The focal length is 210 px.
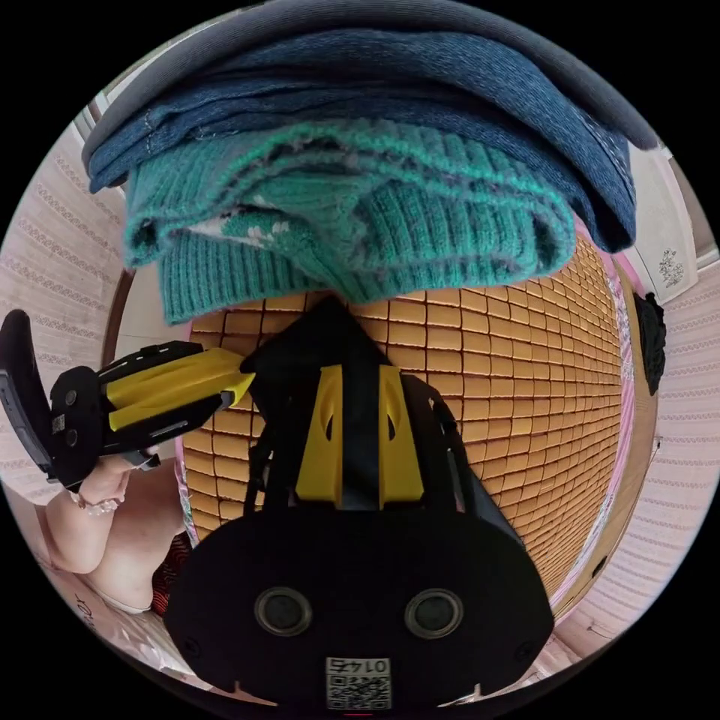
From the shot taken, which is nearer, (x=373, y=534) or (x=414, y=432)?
(x=373, y=534)

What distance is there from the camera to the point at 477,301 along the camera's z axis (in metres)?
0.190

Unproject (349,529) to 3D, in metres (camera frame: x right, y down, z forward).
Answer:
(-0.003, 0.041, 0.044)

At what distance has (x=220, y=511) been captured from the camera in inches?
5.55

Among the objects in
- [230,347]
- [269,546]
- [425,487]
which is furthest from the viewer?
[230,347]

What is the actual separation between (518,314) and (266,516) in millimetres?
276

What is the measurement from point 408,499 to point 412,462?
0.013 m

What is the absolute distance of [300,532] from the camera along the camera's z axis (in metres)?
0.043

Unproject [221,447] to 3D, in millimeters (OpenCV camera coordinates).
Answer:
(-119, 68, 148)

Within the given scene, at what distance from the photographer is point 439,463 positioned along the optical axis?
0.066 m

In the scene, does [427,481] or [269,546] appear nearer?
[269,546]

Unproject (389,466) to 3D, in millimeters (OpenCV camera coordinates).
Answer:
(9, 33, 66)

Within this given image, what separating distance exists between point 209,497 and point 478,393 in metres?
0.273

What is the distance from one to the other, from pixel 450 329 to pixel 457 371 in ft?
0.128

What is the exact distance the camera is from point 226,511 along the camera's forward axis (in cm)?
14.2

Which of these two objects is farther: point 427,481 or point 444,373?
point 444,373

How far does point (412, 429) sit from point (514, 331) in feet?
0.652

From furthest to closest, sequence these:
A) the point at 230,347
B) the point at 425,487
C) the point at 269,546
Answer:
1. the point at 230,347
2. the point at 425,487
3. the point at 269,546

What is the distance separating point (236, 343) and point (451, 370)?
0.187 m

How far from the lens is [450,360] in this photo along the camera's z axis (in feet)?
0.593

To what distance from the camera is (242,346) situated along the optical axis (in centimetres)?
15.7

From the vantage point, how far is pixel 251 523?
44 mm

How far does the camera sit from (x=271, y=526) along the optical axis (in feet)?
0.142
